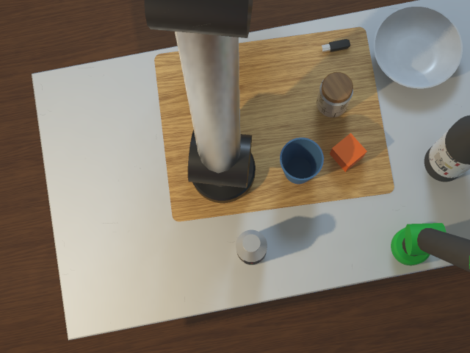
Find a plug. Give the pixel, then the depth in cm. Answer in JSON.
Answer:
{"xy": [336, 45], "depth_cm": 138.3}

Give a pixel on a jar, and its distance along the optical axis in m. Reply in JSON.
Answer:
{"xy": [334, 94], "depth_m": 1.274}

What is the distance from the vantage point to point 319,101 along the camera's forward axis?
4.360 ft

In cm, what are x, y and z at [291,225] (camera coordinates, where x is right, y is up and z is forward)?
(10.7, -9.2, 132.8)

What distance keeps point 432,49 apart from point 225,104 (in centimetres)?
62.1

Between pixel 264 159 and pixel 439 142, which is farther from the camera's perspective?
pixel 264 159

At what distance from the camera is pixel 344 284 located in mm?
1304

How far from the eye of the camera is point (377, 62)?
134.8 centimetres

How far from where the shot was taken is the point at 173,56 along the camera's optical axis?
1401 mm

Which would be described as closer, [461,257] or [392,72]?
[461,257]

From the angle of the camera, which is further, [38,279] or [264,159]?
[38,279]

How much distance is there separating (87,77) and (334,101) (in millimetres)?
492

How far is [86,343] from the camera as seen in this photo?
6.188ft

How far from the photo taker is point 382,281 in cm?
190.0

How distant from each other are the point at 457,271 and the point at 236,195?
866 mm

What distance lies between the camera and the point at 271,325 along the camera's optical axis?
6.180ft

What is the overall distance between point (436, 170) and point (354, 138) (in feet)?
0.527

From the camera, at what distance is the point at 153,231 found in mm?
1333

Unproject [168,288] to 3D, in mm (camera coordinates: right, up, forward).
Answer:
(-123, -207, 1310)
